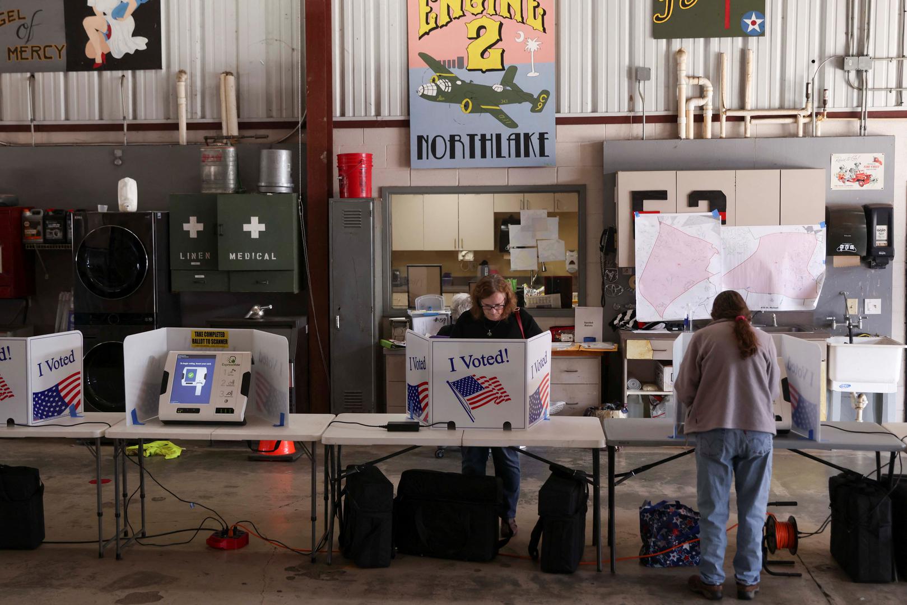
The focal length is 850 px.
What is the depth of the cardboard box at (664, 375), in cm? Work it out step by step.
Edges: (665, 363), (665, 392)
Real span ≈ 21.5 cm
Span in the image = 392 - 363 = 29 px
Depth = focal length · real span / span in the image = 850 · 21.5 / 29 = 630.2 cm
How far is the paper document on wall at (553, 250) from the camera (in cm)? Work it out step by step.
Edges: (537, 250), (565, 250)
Real span ≈ 22.7 cm
Span in the image = 565 - 537 = 28 px
Depth = focal length · real span / span in the image = 850 · 22.7 / 28 = 689.1 cm
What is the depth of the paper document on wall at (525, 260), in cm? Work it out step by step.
Edges: (510, 259), (537, 259)
Real span ≈ 22.6 cm
Span in the image = 537 - 510 = 27 px
Depth = focal length · real span / span in the image = 850 · 22.6 / 27 = 711.5 cm
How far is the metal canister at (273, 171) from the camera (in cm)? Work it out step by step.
Edges: (275, 148), (275, 193)
Real span ≈ 34.9 cm
Span in the image = 193 - 148 = 45 px
Depth = focal length · real span / span in the image = 850 · 34.9 / 45 = 659.2 cm
